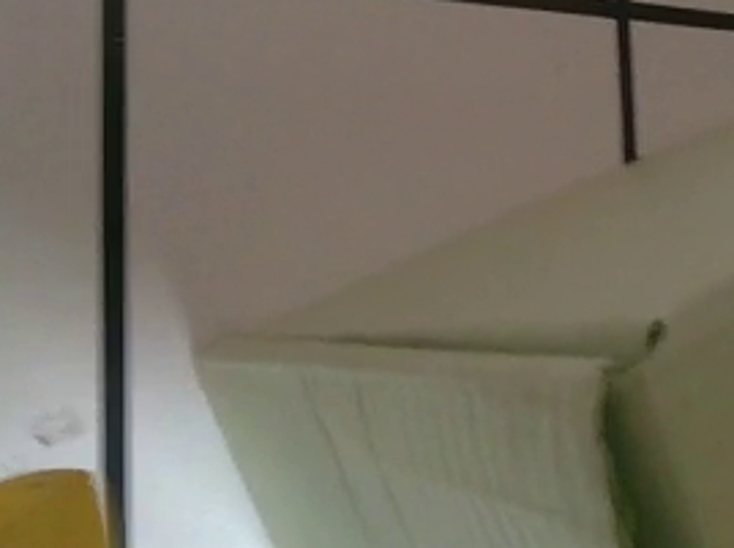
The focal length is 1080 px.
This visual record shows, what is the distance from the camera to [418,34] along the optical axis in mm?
188

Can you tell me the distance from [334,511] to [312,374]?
0.079ft

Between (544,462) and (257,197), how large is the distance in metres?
0.10

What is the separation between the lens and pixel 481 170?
0.19 meters

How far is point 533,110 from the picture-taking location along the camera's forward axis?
19.9cm

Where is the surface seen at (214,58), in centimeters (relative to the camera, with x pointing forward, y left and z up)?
(17.2, 2.4, 3.4)

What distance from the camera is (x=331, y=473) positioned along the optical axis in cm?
13.5

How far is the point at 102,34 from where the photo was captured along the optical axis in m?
0.16

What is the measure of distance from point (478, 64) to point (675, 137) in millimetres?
48

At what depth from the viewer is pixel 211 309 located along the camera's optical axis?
17.2cm

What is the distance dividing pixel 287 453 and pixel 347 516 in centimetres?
1.4

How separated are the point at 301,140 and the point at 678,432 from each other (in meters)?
0.11

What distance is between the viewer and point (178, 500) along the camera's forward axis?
169mm

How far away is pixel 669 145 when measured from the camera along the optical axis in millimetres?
213

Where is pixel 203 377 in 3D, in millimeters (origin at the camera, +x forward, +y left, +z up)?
(168, 24, -15)

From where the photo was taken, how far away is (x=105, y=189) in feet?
0.54

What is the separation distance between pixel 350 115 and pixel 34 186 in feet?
0.17

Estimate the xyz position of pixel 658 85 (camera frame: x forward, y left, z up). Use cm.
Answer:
(21.2, -5.9, 3.8)
